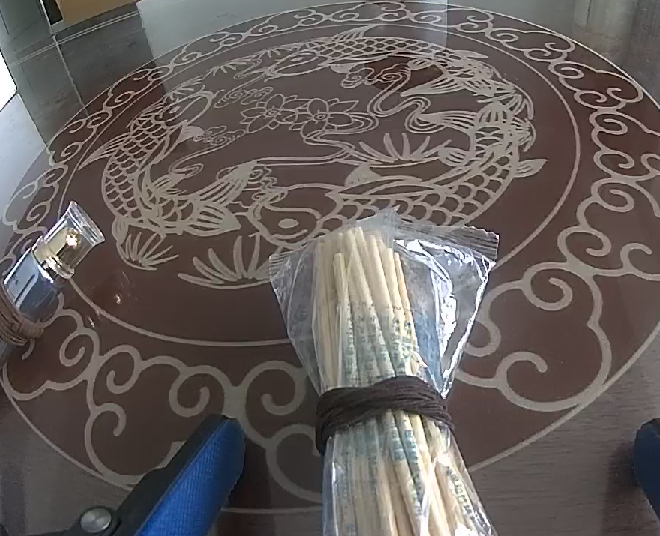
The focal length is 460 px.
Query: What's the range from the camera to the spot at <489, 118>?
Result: around 7.8 inches
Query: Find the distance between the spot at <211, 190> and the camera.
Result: around 7.7 inches
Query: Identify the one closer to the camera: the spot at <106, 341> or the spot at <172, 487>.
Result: the spot at <172, 487>
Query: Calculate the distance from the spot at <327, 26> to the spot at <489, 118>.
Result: around 6.3 inches
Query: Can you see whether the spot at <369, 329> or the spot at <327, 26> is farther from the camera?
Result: the spot at <327, 26>
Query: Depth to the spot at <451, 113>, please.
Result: around 8.0 inches
